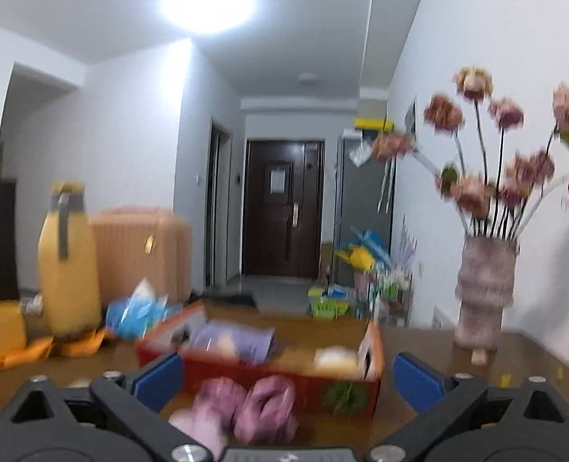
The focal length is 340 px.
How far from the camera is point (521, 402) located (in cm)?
6.3

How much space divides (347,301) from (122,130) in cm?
268.3

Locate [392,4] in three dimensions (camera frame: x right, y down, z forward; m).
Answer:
(0.741, -1.641, 1.919)

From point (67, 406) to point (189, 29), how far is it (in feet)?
10.958

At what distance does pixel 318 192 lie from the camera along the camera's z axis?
4.886 m

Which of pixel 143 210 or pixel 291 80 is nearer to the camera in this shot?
pixel 143 210

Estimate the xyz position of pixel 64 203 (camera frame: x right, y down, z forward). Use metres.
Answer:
(-0.410, -0.065, 0.536)

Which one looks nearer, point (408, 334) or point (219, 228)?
point (408, 334)

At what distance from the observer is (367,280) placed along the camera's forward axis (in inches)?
99.67

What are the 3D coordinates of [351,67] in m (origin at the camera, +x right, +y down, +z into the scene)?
(0.738, -1.860, 3.447)

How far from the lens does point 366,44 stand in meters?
2.614

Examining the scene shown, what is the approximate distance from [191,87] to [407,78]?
78.24 inches

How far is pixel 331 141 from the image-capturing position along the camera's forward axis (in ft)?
15.802

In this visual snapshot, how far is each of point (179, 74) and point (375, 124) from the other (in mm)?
1954

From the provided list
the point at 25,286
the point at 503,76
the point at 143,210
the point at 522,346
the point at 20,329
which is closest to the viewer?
the point at 20,329

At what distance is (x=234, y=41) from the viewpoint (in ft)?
9.683

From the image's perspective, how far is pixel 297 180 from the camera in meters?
4.927

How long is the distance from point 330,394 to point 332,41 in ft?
10.716

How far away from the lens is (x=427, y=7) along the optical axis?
163.7 centimetres

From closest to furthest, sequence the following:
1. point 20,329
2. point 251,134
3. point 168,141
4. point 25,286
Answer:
1. point 20,329
2. point 168,141
3. point 25,286
4. point 251,134

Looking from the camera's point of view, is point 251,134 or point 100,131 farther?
point 251,134

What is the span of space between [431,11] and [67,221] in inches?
81.76

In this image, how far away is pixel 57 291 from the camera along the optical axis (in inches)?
21.84
